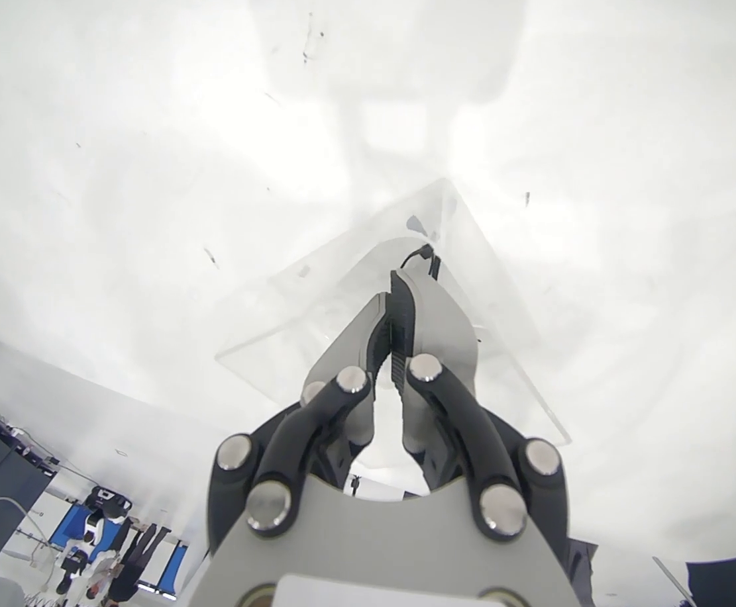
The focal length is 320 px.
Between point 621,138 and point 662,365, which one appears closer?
point 621,138

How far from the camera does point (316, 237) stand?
12.3cm

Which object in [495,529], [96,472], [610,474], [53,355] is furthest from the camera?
[96,472]

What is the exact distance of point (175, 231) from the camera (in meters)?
0.137

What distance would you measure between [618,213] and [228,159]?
130 millimetres

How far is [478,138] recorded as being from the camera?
88 millimetres

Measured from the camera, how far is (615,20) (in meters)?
0.064

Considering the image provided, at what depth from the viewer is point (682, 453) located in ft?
0.554

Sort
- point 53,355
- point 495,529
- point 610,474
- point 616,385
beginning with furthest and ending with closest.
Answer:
point 53,355
point 610,474
point 616,385
point 495,529

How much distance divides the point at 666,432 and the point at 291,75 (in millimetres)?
238

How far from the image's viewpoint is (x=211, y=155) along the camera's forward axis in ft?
0.361

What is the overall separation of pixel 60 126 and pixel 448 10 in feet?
0.476

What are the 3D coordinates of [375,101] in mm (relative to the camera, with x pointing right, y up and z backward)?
(3, 58, -88)

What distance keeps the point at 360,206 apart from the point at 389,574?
99 millimetres

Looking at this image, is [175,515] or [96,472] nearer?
[96,472]

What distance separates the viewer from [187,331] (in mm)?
186

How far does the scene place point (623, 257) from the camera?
0.102m

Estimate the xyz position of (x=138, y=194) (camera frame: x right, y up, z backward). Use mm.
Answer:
(-93, 45, -128)

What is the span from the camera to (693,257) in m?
0.096

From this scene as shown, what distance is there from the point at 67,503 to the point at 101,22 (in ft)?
18.645

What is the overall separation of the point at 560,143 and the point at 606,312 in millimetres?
70

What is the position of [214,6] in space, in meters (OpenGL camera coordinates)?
(-0.042, 0.081, -0.081)

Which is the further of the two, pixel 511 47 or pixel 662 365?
pixel 662 365
